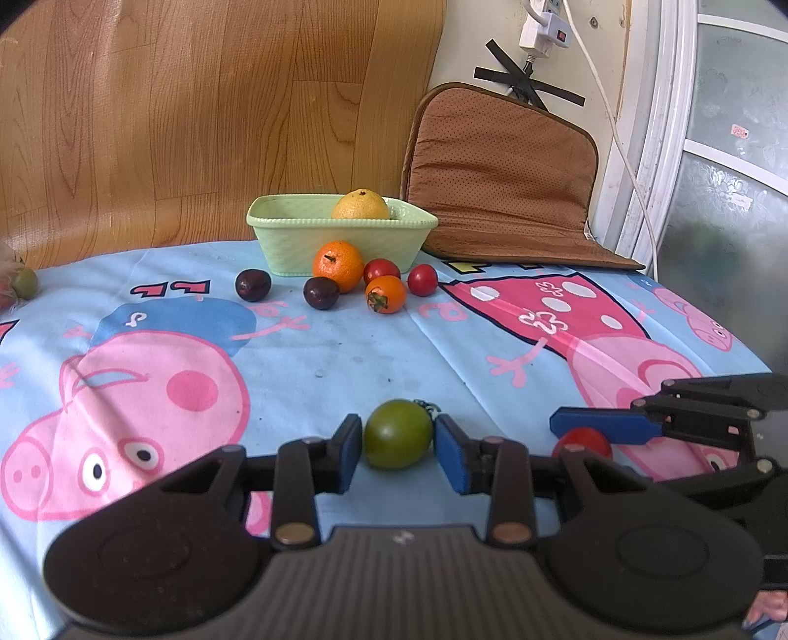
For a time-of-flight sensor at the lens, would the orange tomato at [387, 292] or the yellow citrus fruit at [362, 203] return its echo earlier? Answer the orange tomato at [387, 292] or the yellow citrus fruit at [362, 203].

the orange tomato

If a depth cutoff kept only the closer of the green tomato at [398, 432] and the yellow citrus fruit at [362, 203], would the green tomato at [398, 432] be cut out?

no

